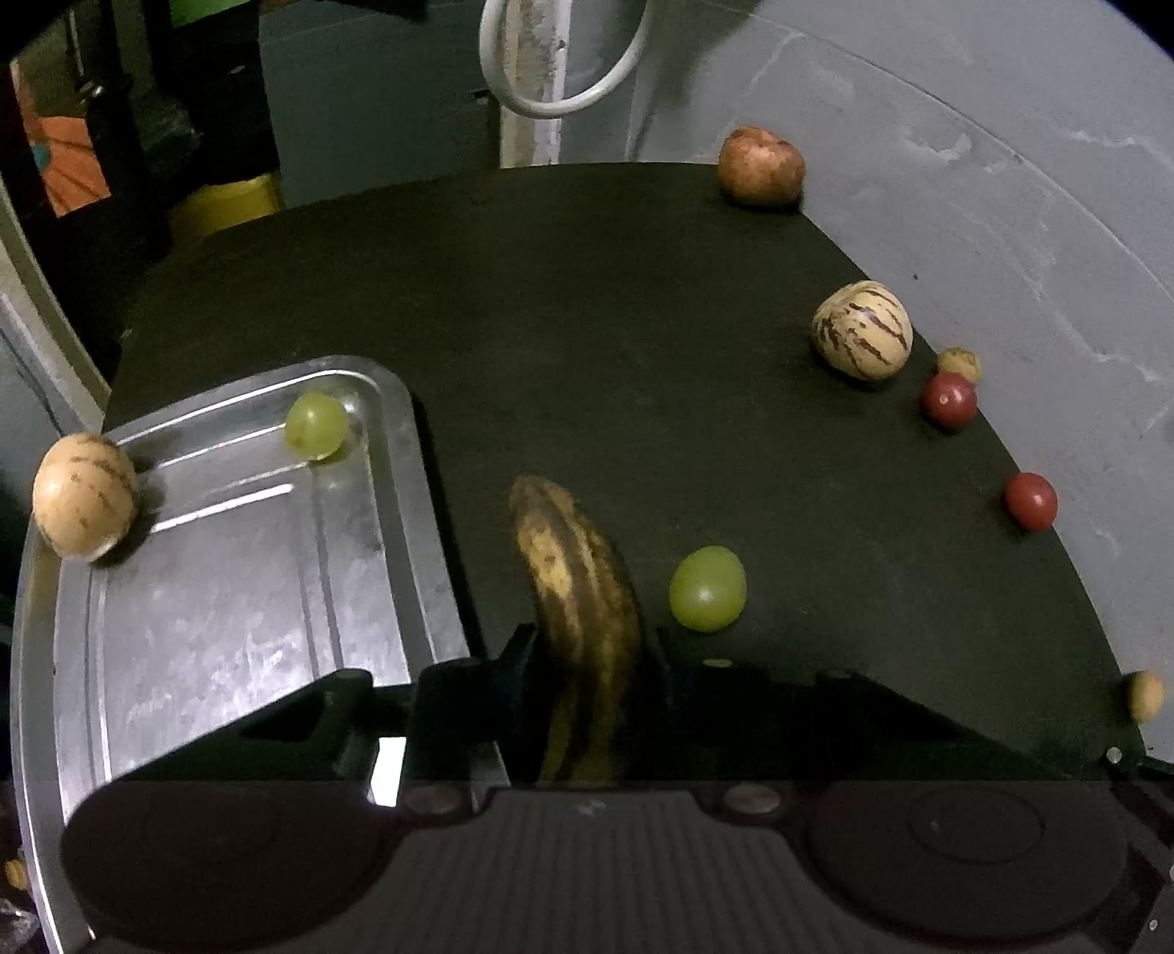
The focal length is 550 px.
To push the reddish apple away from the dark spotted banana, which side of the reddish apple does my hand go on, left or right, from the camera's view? left
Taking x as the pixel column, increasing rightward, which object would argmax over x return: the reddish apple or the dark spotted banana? the reddish apple
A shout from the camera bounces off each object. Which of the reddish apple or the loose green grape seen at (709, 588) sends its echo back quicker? the loose green grape
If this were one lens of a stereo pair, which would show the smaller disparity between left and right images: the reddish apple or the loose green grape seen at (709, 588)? the reddish apple
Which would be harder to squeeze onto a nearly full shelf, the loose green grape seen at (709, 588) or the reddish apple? the reddish apple
